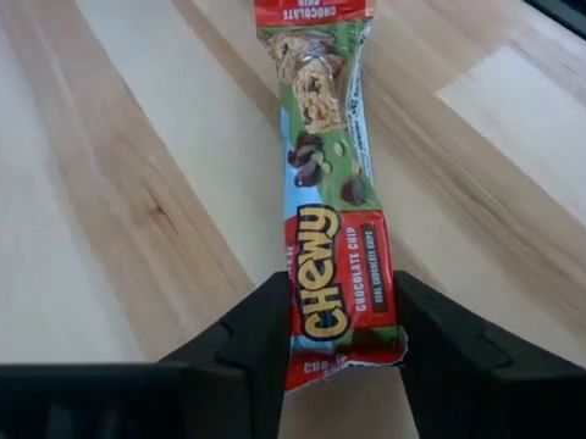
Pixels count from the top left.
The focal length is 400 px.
I'd like to know the distance between the surface at (348, 383) and the surface at (18, 71). Answer: The distance is about 7.7 in.
Estimate the camera's range to the surface at (474, 93). Answer: The depth is 5.3 in.
How far away from the viewer does the surface at (18, 71) sit? Answer: It's 7.2 in away.
